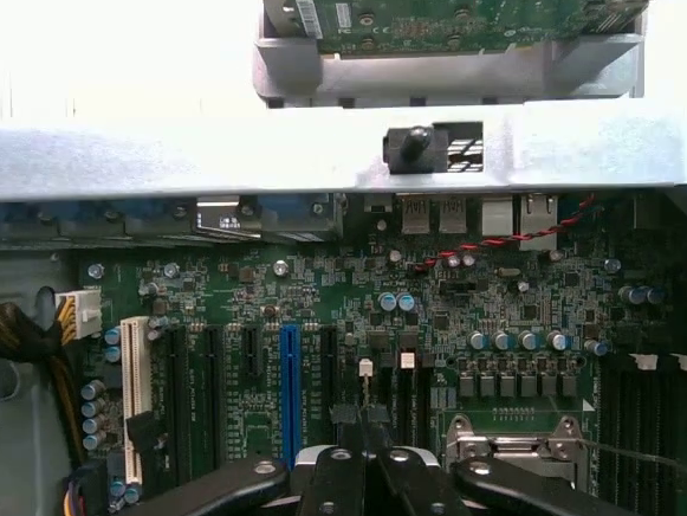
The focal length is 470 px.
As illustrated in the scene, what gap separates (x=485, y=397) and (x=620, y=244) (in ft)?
0.346

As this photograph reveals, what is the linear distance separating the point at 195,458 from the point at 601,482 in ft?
0.710

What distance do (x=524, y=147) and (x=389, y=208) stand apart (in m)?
0.125

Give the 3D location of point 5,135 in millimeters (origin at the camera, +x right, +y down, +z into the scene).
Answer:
(-71, -26, 96)

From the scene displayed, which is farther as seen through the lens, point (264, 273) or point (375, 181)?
point (264, 273)

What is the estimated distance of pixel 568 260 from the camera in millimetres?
243

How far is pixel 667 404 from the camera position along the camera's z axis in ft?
0.787

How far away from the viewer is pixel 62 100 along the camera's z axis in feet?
0.866

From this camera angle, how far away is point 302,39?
0.726 ft

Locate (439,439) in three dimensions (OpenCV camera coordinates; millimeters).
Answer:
(51, 96, 244)

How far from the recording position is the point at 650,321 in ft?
0.794

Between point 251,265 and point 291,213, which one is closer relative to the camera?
point 291,213

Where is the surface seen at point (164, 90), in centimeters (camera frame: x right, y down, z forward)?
(-10.1, -9.5, 26.3)

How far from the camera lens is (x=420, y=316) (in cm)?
24.5

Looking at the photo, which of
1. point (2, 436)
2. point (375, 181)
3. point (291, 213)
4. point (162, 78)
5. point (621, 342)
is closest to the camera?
point (375, 181)

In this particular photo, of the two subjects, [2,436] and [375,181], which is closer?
[375,181]

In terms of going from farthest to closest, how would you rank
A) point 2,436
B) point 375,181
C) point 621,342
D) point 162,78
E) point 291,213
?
point 162,78, point 621,342, point 2,436, point 291,213, point 375,181

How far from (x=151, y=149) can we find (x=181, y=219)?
0.045 m

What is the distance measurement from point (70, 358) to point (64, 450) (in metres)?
0.052

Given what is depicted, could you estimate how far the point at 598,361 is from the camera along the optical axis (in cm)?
24.2

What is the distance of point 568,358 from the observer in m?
0.243

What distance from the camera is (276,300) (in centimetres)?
24.7

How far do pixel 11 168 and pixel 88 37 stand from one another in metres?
0.211
